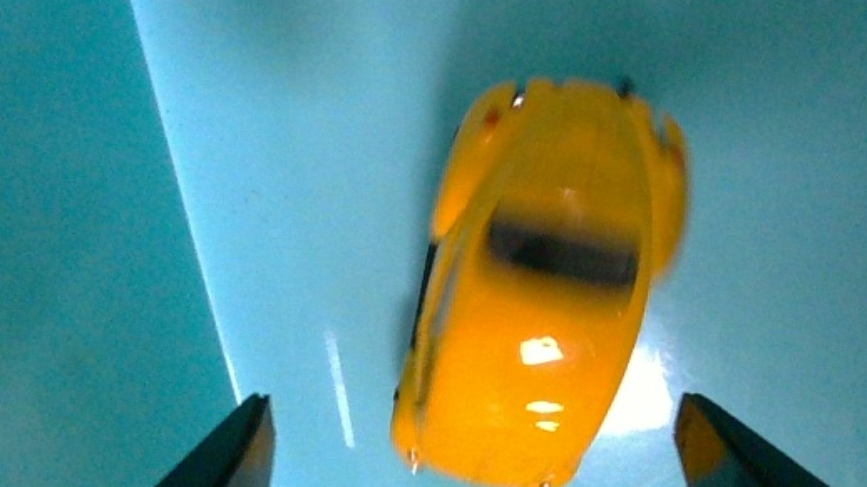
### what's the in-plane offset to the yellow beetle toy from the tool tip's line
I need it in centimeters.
Right 1.4 centimeters and up 1.0 centimeters

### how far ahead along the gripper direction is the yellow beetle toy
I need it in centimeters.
1.6 centimeters

